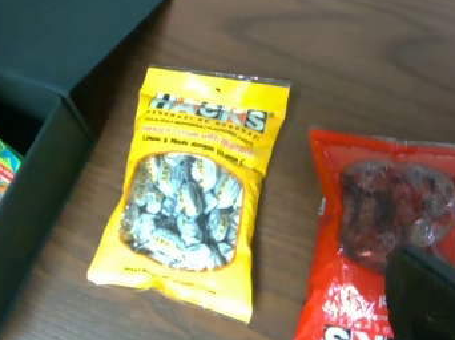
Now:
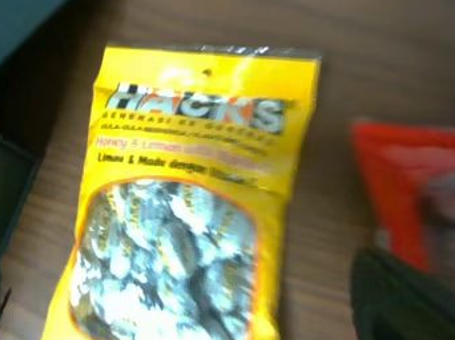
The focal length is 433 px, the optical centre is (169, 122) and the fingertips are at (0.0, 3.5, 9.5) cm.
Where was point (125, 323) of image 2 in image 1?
[155, 242]
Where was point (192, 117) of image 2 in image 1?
[206, 117]
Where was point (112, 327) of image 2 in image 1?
[146, 244]
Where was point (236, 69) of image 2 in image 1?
[237, 89]
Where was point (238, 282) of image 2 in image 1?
[229, 221]
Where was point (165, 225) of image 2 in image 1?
[185, 183]
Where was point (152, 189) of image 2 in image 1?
[177, 160]
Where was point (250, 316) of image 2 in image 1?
[235, 242]
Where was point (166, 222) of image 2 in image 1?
[186, 181]
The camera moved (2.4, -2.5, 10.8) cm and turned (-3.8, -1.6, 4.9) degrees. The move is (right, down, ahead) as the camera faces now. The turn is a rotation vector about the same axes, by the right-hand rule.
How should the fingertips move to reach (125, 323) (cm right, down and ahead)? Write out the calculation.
Match in image 1: (155, 242)
Lens distortion: small
With the camera's turn undone = (155, 242) rotated by (3.8, 1.6, -4.9) degrees = (176, 212)
Disparity in y = 212 - 323 = -111 px
Pixels from centre = 212 - 122 = 90 px
Depth = (focal length * move down - pixels from centre * move ahead) / disparity = (433 * (-2.5) - 90 * 10.8) / (-111) = (-1082.5 - 972) / (-111) = -2054.5 / (-111) = 18.5 cm
Right of the camera = (x - centre x) * depth / focal length = (125 - 169) * 18.5 / 433 = -1.9 cm
Down from the camera = (y - centre y) * depth / focal length = (323 - 122) * 18.5 / 433 = 8.6 cm
From the fingertips = (right, down, depth) - fingertips = (-1.9, 8.6, 18.5) - (0.0, 3.5, 9.5) = (-1.9, 5.1, 9.0) cm
Between the fingers? no
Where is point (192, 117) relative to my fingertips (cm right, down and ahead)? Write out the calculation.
Match in image 1: (206, 117)
Lens distortion: small
With the camera's turn undone = (206, 117) rotated by (3.8, 1.6, -4.9) degrees = (217, 85)
Disparity in y = 85 - 117 = -32 px
Pixels from centre = 85 - 122 = -37 px
Depth = (focal length * move down - pixels from centre * move ahead) / disparity = (433 * (-2.5) - (-37) * 10.8) / (-32) = (-1082.5 - (-399.6)) / (-32) = -682.9 / (-32) = 21.3 cm
Right of the camera = (x - centre x) * depth / focal length = (192 - 169) * 21.3 / 433 = 1.1 cm
Down from the camera = (y - centre y) * depth / focal length = (117 - 122) * 21.3 / 433 = -0.2 cm
From the fingertips = (right, down, depth) - fingertips = (1.1, -0.2, 21.3) - (0.0, 3.5, 9.5) = (1.1, -3.7, 11.8) cm
Between the fingers? no
